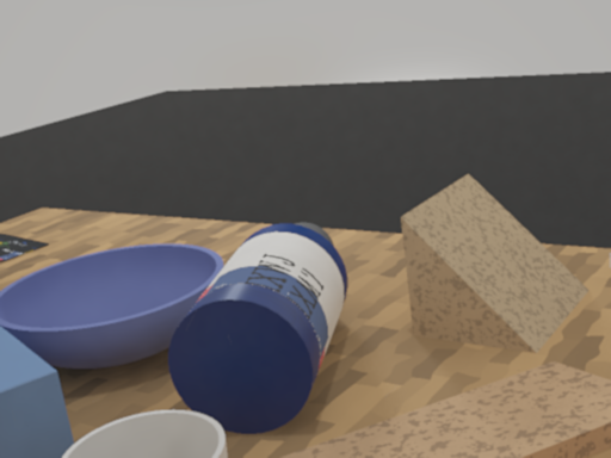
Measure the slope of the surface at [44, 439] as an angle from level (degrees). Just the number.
90

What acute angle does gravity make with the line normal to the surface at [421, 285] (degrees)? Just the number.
90

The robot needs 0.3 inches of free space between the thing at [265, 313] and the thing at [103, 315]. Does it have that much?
no

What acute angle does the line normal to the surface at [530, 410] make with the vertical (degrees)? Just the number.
9

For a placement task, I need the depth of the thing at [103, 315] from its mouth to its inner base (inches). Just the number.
1.1

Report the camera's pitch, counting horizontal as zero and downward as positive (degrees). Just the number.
17

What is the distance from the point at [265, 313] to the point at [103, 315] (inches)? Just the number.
6.6

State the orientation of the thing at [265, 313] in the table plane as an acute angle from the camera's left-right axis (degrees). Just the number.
79

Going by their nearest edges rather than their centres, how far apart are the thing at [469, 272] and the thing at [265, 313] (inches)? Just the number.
1.1

